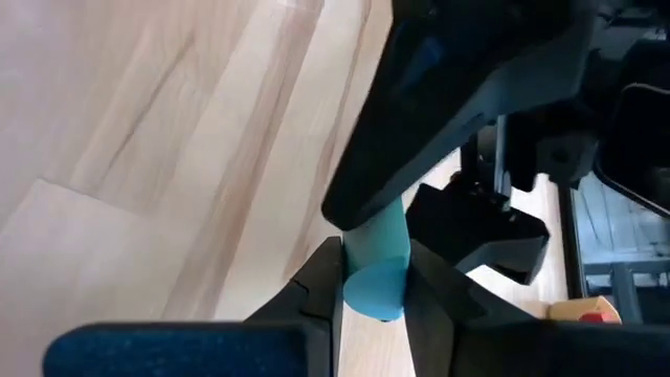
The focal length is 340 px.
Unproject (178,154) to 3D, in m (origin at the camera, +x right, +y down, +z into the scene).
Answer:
(-0.084, -0.019, 0.182)

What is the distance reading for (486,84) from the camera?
0.288ft

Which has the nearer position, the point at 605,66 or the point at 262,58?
the point at 605,66

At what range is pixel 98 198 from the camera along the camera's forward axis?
153mm

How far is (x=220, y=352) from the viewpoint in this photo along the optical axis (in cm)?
3.7

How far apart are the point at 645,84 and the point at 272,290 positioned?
0.194 meters

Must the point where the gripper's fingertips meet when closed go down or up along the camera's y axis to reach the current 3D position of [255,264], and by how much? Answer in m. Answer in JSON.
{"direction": "down", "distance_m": 0.025}

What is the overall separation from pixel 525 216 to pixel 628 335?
0.498ft

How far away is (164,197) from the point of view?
172mm

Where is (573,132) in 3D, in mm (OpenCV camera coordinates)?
(92, -22, 132)

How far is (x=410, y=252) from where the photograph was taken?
0.303 feet

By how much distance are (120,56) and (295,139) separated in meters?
0.109

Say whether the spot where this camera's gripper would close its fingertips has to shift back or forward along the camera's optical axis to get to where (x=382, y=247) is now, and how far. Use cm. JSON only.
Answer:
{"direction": "back", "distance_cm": 2.1}

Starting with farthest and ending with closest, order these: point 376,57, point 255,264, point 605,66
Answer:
point 376,57
point 255,264
point 605,66

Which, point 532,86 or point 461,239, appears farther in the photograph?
point 461,239

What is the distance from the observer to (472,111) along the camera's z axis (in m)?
0.090

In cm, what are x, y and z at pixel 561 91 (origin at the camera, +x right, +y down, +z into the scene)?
(6.2, -2.7, 9.3)

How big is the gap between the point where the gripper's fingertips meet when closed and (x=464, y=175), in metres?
0.088

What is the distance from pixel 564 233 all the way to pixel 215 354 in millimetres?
674

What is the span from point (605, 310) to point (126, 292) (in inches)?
21.00

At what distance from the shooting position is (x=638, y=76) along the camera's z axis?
127 millimetres

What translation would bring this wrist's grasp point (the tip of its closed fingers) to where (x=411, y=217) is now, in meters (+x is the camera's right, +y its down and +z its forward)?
(0.025, -0.005, 0.054)

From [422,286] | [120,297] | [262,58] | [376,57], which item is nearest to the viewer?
[422,286]

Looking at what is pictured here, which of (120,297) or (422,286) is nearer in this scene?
(422,286)

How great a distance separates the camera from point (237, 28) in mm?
224

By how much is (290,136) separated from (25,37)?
0.455 ft

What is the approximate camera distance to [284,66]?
9.59 inches
